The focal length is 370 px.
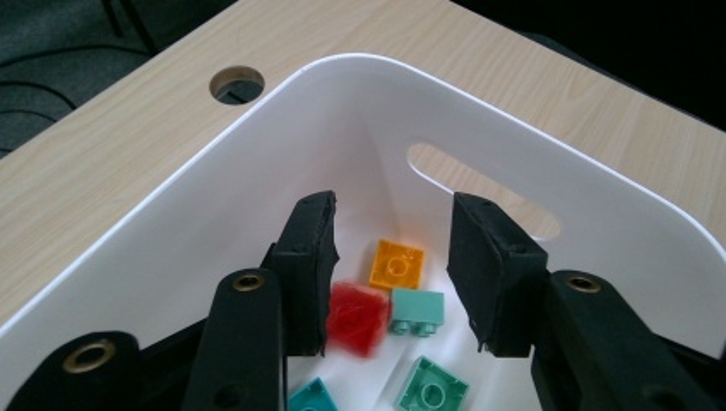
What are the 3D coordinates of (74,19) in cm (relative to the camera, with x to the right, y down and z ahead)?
(-96.1, -62.0, 123.0)

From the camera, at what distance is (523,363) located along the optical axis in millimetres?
228

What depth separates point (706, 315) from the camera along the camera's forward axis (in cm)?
12.8

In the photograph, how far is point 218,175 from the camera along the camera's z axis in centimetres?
14.1

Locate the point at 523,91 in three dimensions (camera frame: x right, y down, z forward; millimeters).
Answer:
(159, -113, 367)

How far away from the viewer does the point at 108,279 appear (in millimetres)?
120

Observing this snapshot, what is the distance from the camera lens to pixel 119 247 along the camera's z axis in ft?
0.383

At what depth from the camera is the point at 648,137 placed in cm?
35.3

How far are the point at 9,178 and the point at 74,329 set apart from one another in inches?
9.47

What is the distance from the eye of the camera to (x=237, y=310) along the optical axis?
63 millimetres

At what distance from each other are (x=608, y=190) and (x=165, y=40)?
4.731 ft

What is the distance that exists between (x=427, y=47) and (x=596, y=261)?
0.952 feet

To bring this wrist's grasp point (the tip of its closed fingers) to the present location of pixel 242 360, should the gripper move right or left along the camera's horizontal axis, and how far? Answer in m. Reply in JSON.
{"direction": "left", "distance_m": 0.027}

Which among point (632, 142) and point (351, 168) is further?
point (632, 142)

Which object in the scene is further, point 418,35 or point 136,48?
point 136,48

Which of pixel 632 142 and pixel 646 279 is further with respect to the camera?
pixel 632 142

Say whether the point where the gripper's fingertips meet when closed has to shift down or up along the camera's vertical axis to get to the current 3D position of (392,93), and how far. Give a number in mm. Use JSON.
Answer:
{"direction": "up", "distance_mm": 59}

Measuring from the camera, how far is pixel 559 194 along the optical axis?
160mm

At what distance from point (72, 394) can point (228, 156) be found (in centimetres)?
10.1

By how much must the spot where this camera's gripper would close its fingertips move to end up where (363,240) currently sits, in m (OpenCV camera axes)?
(-0.009, 0.018, 0.154)

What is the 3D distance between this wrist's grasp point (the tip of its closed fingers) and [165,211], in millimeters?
78

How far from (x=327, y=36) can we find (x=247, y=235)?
271 millimetres

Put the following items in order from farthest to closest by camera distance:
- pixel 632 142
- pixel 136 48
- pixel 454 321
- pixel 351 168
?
pixel 136 48, pixel 632 142, pixel 454 321, pixel 351 168

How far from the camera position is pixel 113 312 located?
0.427 ft

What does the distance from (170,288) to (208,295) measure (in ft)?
0.109

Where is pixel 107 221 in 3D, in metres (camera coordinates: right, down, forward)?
(-0.186, 0.012, 0.268)

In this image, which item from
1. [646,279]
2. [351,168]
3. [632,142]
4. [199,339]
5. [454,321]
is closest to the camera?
[199,339]
